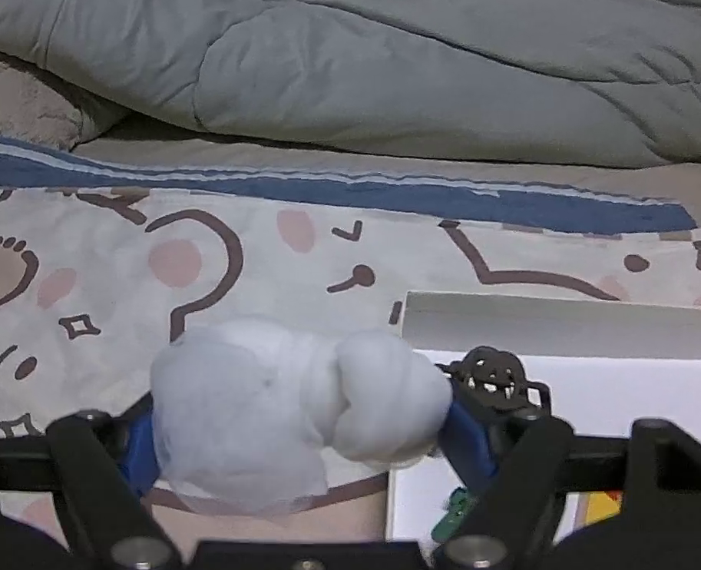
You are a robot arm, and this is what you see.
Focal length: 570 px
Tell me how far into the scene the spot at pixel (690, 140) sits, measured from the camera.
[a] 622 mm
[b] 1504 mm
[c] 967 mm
[a]

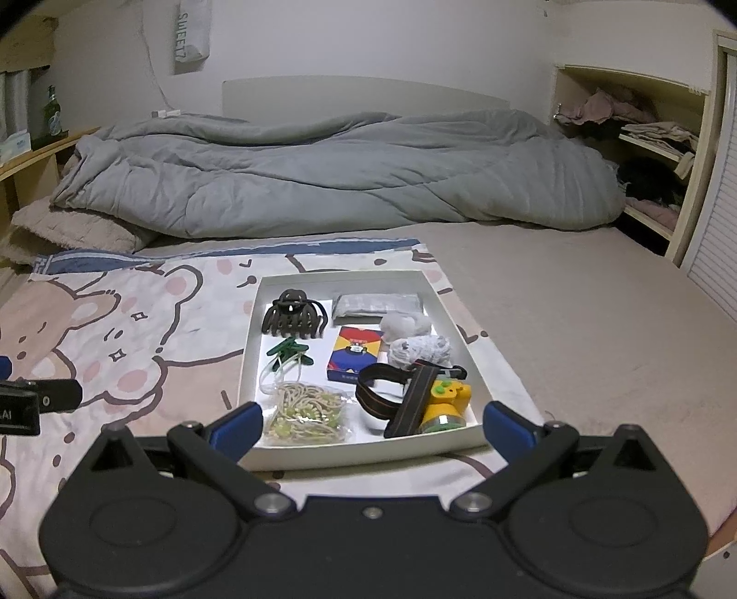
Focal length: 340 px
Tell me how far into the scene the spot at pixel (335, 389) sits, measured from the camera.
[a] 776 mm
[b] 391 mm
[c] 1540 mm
[b]

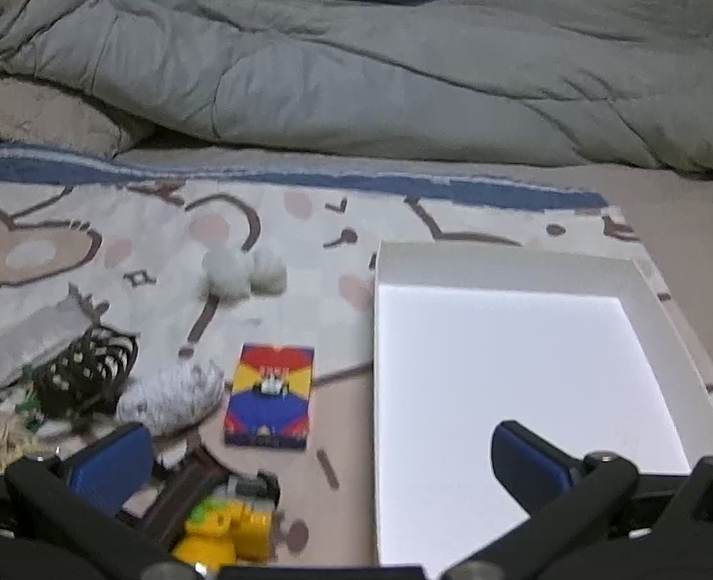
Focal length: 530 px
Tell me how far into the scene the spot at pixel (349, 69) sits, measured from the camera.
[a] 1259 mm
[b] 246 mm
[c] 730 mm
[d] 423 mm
[c]

